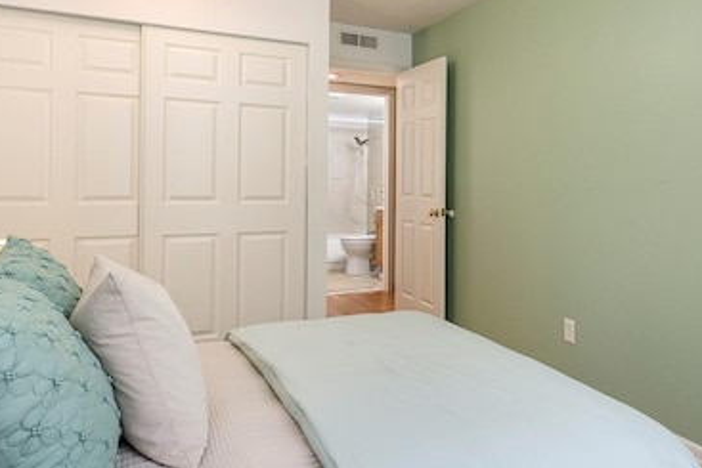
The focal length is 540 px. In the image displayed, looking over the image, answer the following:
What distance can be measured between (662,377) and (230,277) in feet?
8.20

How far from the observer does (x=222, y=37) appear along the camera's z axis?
3.40m

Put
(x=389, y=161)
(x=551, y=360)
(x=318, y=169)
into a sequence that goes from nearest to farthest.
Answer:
1. (x=551, y=360)
2. (x=318, y=169)
3. (x=389, y=161)

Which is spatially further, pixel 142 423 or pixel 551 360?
pixel 551 360

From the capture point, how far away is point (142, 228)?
3.36 m

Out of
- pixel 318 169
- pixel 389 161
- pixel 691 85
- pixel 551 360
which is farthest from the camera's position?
pixel 389 161

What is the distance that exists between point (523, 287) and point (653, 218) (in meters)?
1.07

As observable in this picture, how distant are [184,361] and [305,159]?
2455 mm

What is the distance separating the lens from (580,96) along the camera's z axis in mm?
2653

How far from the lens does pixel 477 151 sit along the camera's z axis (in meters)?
3.62

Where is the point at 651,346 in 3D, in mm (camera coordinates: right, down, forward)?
(1389, 523, 2307)

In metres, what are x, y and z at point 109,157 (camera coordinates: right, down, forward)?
(-1.32, -0.45, 3.33)

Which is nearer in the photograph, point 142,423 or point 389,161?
point 142,423

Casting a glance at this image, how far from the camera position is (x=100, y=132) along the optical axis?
3.30 metres

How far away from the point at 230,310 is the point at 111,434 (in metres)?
2.49

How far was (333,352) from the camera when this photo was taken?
1.71 metres

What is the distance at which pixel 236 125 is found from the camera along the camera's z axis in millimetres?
3466

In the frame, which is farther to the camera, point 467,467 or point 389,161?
point 389,161

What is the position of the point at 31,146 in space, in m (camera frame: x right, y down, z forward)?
(-1.66, -0.48, 3.20)

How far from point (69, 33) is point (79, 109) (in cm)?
42

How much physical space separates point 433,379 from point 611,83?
6.10 feet

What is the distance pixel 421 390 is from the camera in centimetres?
135

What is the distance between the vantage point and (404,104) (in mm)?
4301
